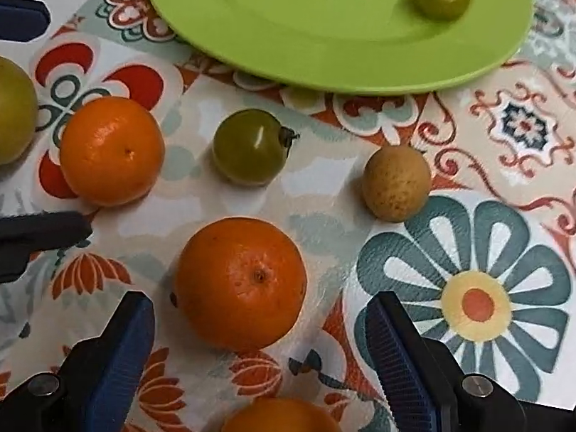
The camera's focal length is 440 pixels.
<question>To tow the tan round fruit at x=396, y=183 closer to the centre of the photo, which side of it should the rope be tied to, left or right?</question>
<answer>left</answer>
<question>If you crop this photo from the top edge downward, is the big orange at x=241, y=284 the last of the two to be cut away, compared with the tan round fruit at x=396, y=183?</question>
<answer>yes</answer>
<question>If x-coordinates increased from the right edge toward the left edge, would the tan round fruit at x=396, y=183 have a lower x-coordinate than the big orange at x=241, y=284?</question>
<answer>yes</answer>
